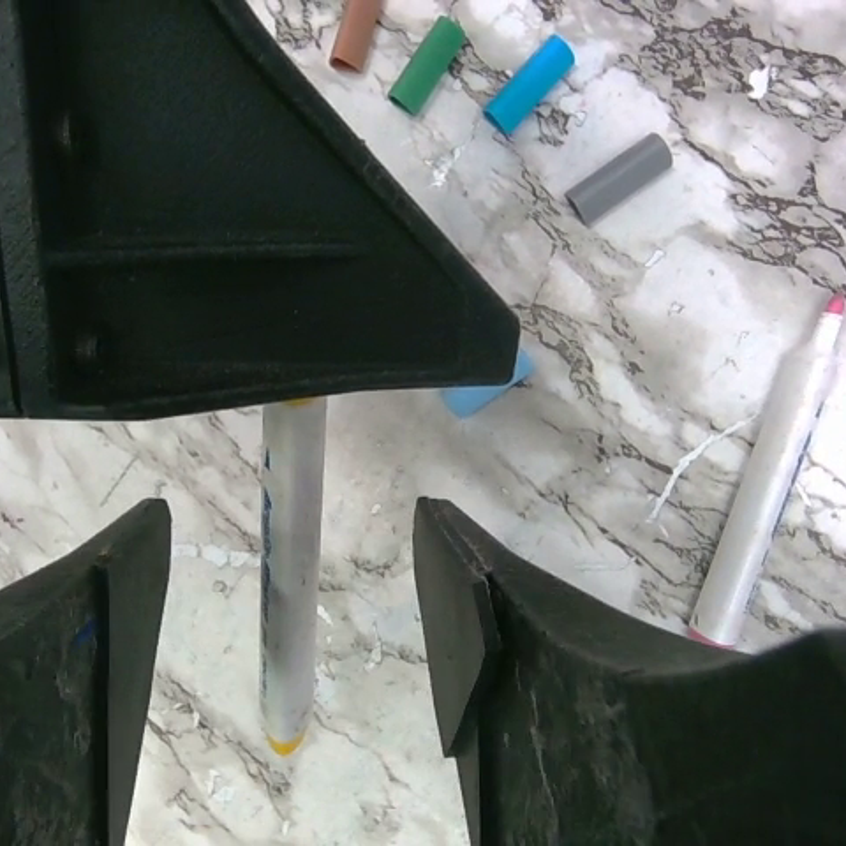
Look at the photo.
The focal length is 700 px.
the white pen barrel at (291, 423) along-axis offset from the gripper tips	0.8 centimeters
